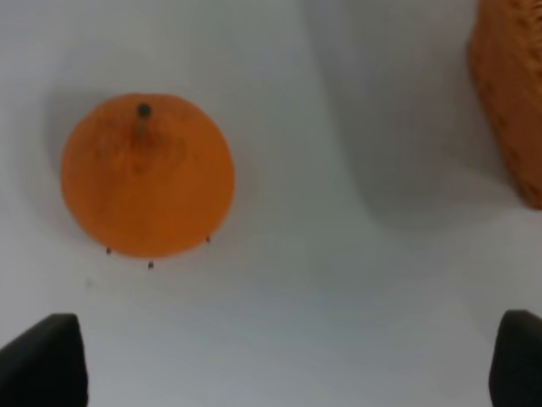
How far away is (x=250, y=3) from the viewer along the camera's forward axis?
1.147ft

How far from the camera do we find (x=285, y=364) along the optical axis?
305 millimetres

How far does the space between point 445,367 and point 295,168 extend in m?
0.14

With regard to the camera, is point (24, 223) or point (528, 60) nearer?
point (528, 60)

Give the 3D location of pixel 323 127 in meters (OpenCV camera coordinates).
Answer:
(0.031, -0.045, 0.335)

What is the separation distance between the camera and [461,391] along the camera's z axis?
31.0cm

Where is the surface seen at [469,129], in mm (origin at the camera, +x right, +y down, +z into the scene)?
(118, -44, 341)

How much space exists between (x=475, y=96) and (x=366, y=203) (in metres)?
0.10

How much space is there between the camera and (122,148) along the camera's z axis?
0.24 metres

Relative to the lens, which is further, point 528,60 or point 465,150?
point 465,150

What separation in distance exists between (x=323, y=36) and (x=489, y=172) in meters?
0.13

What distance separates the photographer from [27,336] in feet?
0.36

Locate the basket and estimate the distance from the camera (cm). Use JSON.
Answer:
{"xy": [526, 99], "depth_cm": 25.7}

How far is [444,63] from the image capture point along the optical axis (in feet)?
1.15

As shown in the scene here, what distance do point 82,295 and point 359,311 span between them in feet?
0.49

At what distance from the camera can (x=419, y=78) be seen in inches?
13.64

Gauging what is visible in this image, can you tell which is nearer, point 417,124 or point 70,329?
point 70,329

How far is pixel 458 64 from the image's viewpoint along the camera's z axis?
0.35 meters
